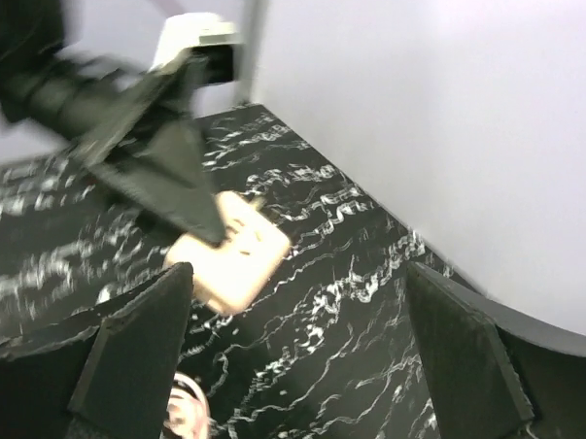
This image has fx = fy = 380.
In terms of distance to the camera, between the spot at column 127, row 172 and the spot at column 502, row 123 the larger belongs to the spot at column 502, row 123.
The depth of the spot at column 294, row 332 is 54.1 centimetres.
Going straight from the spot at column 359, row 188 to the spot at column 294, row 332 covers 37.1 centimetres.
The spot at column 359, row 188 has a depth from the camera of 80.2 centimetres.
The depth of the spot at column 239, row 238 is 22.9 centimetres.
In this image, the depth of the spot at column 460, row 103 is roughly 59.0 centimetres.
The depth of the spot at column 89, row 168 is 20.4 centimetres.
